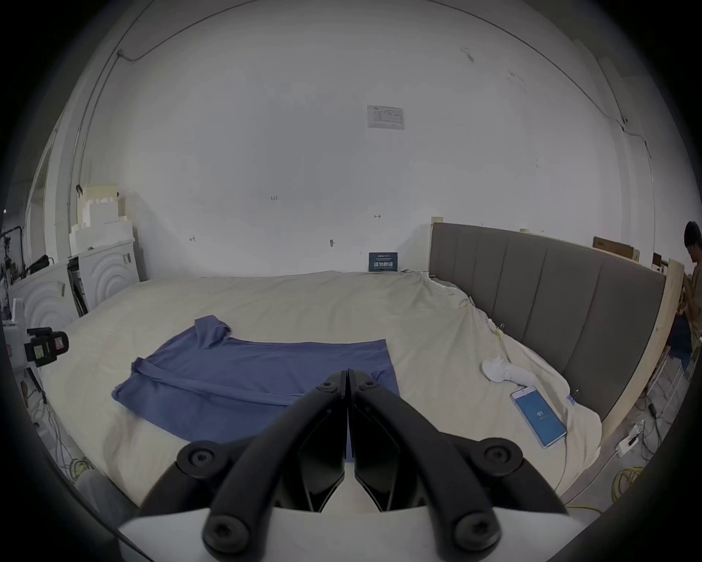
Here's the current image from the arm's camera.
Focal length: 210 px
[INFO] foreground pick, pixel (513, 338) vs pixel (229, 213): pixel (513, 338)
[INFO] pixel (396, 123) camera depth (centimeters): 100.4
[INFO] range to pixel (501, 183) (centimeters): 111.9
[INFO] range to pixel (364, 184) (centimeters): 111.8
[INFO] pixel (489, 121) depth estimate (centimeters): 97.5
